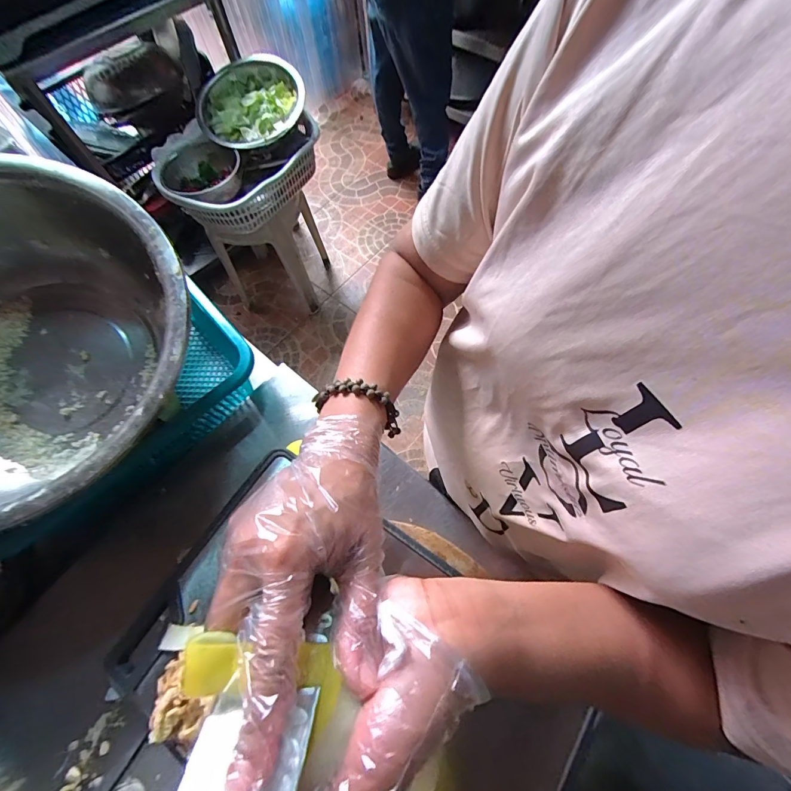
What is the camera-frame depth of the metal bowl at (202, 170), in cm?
104.3
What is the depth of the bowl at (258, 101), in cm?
106.9
